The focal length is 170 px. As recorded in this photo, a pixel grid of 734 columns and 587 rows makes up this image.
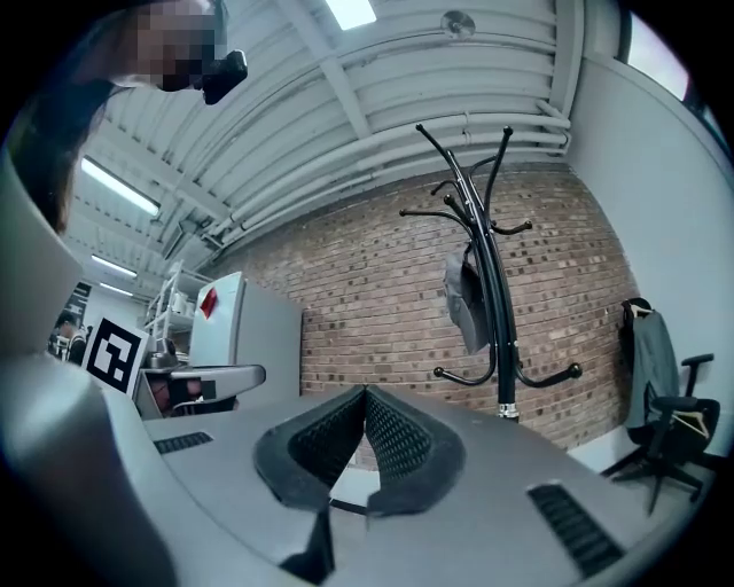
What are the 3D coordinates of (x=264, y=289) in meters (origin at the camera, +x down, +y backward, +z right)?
(-0.043, -0.905, -0.597)

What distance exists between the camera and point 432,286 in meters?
1.011

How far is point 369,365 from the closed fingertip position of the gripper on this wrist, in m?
0.969

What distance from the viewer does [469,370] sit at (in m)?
0.817

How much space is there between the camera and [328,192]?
1.390m

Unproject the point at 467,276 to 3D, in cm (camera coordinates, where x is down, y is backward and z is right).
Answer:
(-5.0, -39.5, 24.5)

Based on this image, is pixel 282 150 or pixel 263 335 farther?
pixel 282 150

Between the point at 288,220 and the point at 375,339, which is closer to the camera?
the point at 375,339

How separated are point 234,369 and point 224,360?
0.749 m

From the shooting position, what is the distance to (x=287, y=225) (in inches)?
66.79

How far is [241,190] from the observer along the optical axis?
5.184ft

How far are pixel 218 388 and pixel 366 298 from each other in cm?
102.5

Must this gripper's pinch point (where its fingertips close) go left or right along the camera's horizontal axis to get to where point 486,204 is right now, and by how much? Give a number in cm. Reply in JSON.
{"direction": "right", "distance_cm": 28.0}

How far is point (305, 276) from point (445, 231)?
1.116 m

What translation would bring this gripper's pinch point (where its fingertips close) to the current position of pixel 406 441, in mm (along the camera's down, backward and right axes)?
(12, 43, 24)

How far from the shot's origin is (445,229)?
108.3 cm

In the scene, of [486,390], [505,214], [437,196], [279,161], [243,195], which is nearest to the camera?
[486,390]

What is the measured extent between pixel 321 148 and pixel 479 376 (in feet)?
7.122

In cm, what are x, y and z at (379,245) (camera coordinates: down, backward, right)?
(-36.9, -121.9, 7.5)

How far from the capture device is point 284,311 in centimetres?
105.2

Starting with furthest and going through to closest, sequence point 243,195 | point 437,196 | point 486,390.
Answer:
point 243,195 > point 437,196 > point 486,390

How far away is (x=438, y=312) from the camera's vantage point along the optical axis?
95.9 centimetres

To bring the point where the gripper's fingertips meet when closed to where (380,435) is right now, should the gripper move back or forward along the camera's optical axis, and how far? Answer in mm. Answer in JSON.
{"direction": "back", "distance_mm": 24}

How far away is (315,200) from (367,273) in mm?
938

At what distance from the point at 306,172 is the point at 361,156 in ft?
1.544

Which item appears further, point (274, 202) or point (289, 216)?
point (289, 216)

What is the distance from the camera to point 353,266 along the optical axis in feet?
4.063
